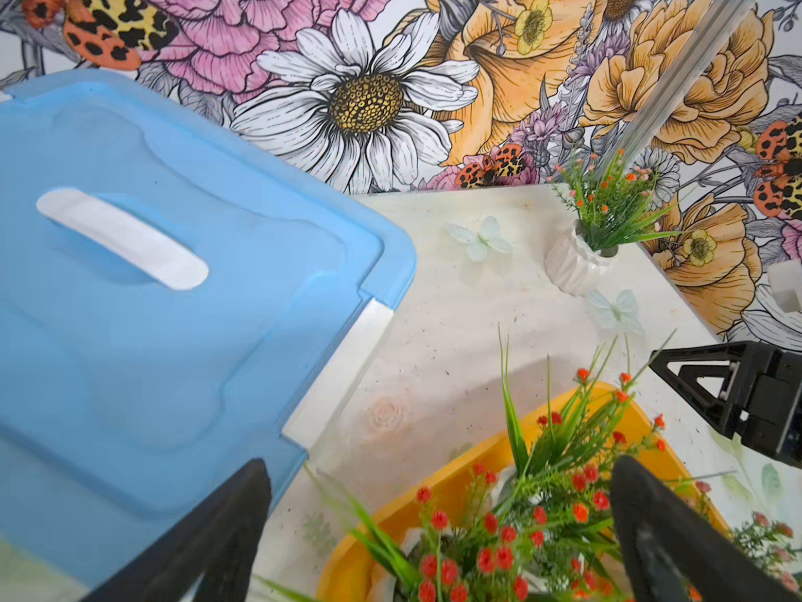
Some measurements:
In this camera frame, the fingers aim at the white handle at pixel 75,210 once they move up.
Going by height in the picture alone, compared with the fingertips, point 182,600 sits lower.
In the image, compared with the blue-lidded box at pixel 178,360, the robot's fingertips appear lower.
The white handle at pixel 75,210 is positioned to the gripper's left.
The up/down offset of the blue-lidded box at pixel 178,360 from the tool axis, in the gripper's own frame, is 3 centimeters down.
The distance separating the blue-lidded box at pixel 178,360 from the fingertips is 17 centimeters.
